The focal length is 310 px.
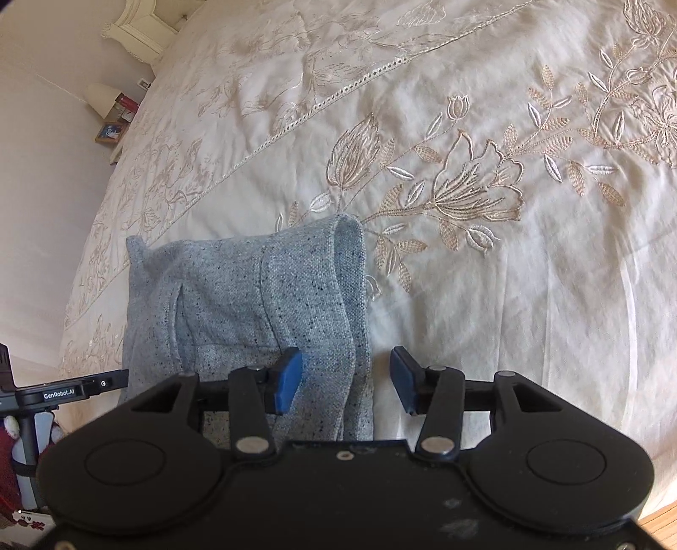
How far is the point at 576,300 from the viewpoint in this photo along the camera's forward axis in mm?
113

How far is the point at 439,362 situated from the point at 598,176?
127 millimetres

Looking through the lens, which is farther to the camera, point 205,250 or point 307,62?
point 307,62

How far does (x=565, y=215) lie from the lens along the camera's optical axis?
0.124 m

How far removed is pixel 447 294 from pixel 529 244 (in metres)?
0.048

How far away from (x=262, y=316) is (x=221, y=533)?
0.444 feet

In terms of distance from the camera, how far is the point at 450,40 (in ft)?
0.620

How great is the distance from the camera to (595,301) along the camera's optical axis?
0.108 m

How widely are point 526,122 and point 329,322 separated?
0.515ft

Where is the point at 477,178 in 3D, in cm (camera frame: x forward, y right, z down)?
(15.4, 6.9, -5.4)

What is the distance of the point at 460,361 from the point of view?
0.447ft

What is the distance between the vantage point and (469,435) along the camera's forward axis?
0.114 metres

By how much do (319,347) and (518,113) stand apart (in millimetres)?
172

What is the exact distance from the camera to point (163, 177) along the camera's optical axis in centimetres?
41.2

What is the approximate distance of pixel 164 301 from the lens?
0.649 ft

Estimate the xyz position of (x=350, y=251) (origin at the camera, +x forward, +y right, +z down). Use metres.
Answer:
(0.167, 0.001, -0.015)

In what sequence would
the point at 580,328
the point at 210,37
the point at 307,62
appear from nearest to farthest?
the point at 580,328, the point at 307,62, the point at 210,37

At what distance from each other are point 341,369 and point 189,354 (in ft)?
0.382

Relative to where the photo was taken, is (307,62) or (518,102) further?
(307,62)

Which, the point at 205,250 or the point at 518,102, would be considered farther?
the point at 205,250

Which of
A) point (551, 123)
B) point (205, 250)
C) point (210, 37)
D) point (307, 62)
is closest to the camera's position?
point (551, 123)

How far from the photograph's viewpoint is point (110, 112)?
52.92 inches

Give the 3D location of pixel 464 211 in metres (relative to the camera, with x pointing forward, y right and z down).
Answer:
(0.154, 0.061, -0.035)
